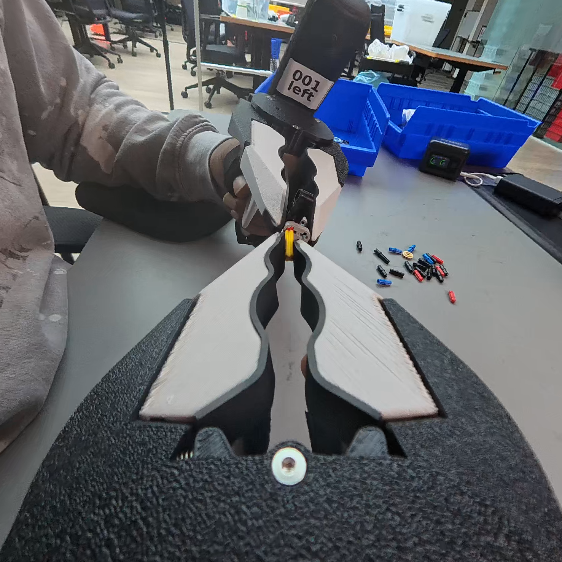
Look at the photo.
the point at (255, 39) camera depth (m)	2.516
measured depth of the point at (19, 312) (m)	0.202
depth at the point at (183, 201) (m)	0.360
